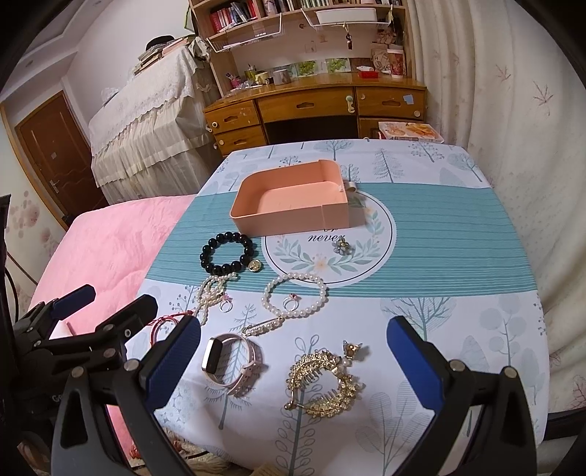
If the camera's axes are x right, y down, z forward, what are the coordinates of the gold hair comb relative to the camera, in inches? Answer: [0.5, 4.9, 8.3]
